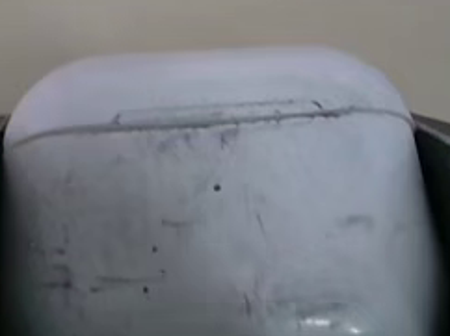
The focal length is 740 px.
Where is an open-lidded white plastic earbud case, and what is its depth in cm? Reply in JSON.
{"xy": [218, 244], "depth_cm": 7.3}
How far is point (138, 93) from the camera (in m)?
0.081
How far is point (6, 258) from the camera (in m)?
0.078
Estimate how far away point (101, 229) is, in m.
0.075
